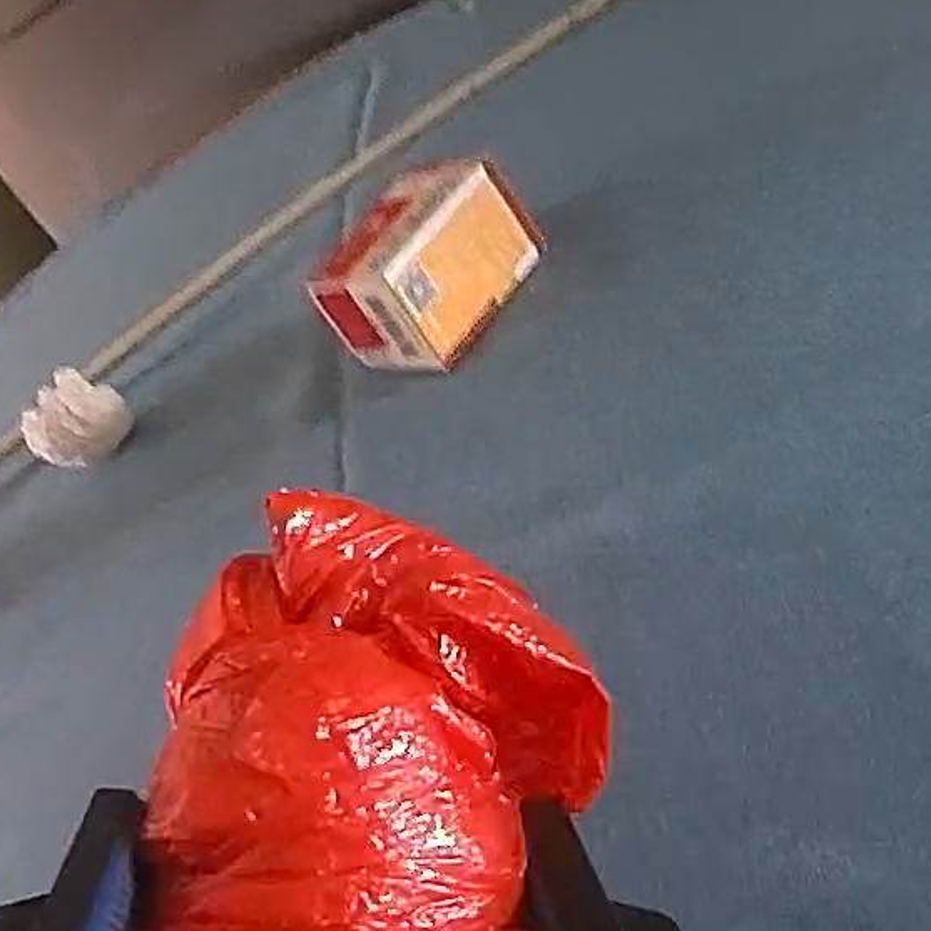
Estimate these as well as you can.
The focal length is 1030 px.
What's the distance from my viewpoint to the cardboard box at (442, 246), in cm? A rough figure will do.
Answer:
37 cm
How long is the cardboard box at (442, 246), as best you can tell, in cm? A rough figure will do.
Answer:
9 cm
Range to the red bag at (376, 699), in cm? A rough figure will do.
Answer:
11 cm
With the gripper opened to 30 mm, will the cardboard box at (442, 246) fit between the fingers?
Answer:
no
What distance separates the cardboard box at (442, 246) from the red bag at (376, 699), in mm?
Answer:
291 mm
